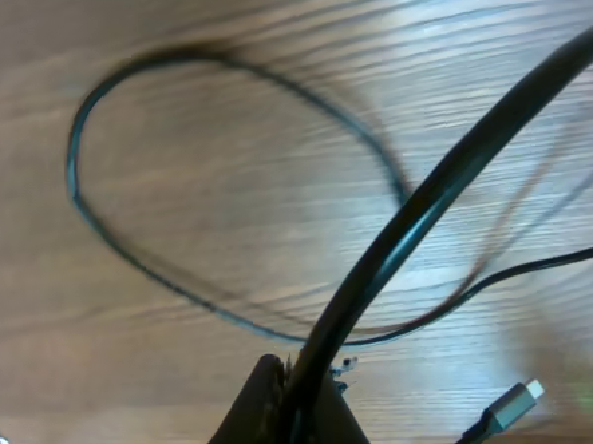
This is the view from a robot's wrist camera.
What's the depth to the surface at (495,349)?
That's 0.300 meters.
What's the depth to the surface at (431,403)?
That's 0.339 meters.
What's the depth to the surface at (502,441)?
That's 0.360 meters.
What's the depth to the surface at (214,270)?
That's 0.283 meters.
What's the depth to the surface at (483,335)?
That's 0.293 meters.
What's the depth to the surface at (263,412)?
That's 0.067 meters.
